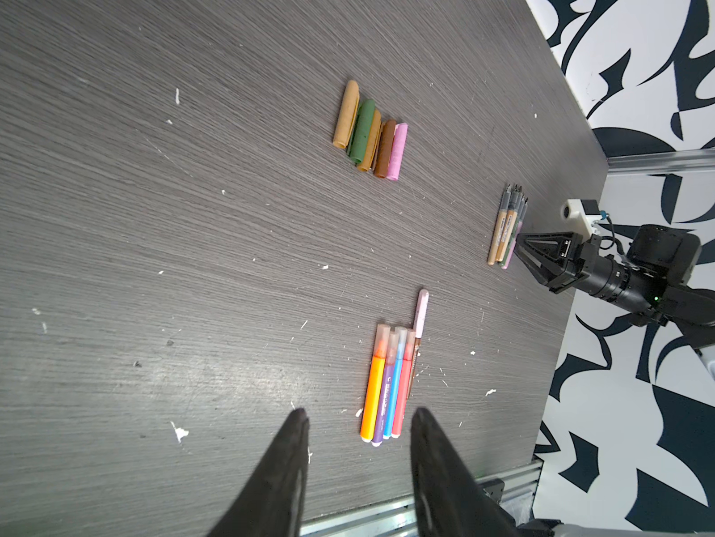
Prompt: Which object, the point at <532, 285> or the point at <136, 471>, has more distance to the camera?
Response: point at <532, 285>

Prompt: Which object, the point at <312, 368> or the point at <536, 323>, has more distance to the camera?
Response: point at <536, 323>

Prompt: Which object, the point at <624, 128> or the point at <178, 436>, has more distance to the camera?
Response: point at <624, 128>

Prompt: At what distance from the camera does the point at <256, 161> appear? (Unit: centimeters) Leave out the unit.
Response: 25.2

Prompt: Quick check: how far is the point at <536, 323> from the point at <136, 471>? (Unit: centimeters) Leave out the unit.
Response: 67.8

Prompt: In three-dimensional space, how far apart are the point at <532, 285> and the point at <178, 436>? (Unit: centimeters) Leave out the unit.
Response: 60.7

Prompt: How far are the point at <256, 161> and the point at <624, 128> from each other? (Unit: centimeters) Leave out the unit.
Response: 84.0

